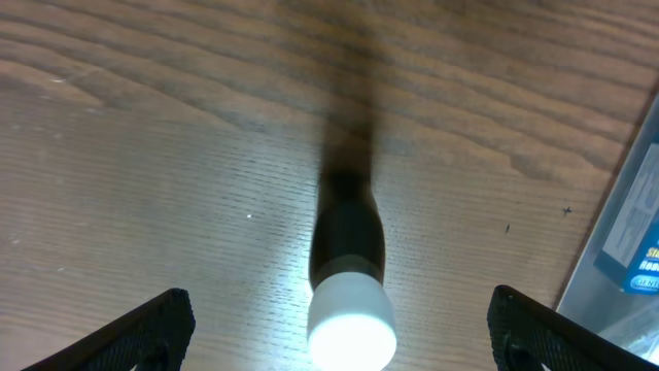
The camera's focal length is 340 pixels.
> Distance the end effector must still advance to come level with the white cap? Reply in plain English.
Around 0.5 centimetres to go.
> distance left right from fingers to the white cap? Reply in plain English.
Probably 0.7 centimetres right.
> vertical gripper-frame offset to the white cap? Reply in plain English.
Target offset 1.5 centimetres down.
